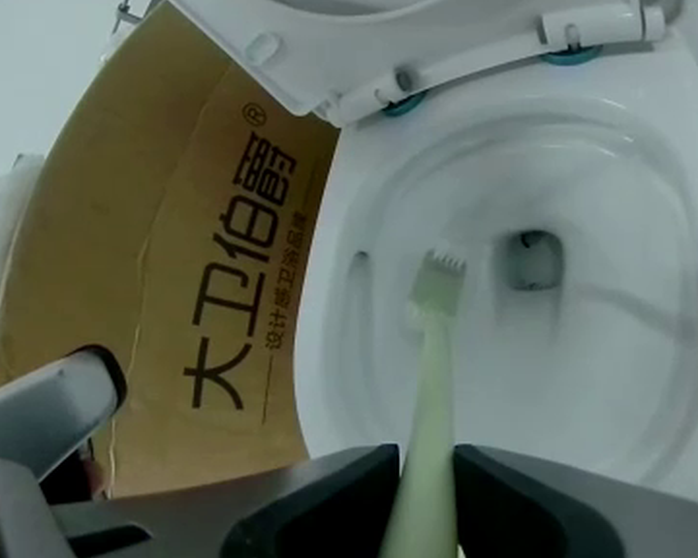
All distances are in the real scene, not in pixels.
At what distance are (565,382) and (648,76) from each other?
0.28 m

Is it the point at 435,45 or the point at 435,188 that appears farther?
the point at 435,188

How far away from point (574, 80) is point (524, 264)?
300 mm

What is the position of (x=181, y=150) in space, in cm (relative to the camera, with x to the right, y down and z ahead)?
(-19.6, -14.7, 31.9)

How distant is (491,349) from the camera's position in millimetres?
305

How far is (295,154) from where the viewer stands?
0.42 metres

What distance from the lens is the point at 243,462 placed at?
335mm

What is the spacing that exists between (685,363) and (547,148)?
0.23m

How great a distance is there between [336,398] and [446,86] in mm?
306

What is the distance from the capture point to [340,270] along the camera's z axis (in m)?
0.28

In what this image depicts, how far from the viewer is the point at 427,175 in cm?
31.3

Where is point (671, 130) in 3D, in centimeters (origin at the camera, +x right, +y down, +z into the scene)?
(19.9, -10.7, 10.8)

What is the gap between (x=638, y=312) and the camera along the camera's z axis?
0.548 feet

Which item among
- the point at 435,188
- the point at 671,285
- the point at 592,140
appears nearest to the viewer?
the point at 671,285

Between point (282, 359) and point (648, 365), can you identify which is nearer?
point (648, 365)

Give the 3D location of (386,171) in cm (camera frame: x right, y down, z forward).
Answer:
(3.6, -11.0, 29.2)

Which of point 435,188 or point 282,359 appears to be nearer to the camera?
point 435,188

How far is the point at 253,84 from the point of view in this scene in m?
0.38

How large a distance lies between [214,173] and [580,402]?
0.46 meters

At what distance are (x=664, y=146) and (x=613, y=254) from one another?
0.13 m

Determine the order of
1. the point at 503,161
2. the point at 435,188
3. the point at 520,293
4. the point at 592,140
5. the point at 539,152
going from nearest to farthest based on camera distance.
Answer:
the point at 592,140, the point at 539,152, the point at 503,161, the point at 435,188, the point at 520,293

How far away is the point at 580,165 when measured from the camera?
0.713ft

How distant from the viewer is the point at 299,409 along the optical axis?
0.25m
